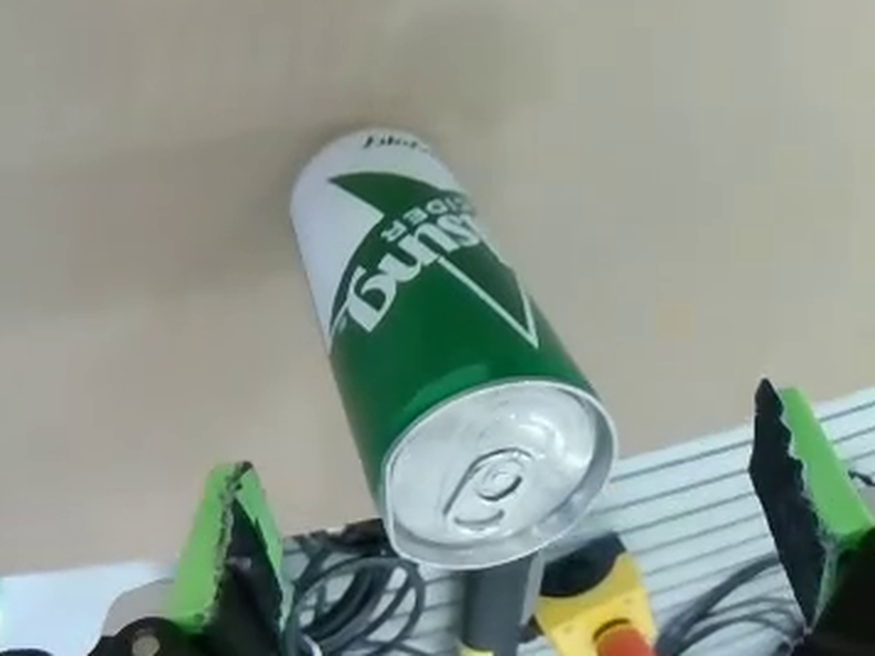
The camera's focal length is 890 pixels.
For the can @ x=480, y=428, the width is 5 centimeters.
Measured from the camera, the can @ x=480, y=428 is 16 centimeters away.
